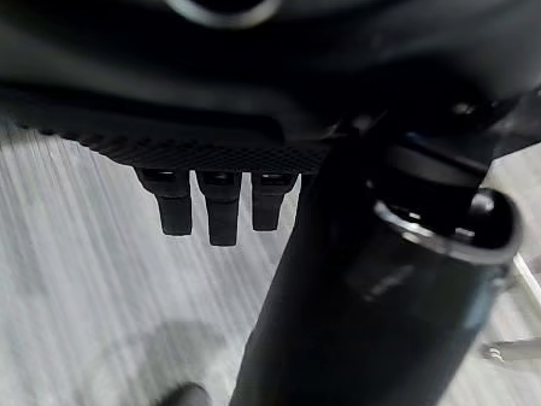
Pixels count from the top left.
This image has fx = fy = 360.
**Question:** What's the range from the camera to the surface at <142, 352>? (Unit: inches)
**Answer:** 21.2 in

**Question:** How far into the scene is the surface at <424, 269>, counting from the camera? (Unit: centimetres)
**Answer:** 6.5 cm

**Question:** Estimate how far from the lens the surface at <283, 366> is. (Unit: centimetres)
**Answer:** 8.2 cm

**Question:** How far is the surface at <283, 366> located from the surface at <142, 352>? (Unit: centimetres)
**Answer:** 53.4 cm

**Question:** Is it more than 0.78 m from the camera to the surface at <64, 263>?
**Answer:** No

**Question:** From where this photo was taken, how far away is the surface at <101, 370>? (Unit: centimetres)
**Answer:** 51.3 cm

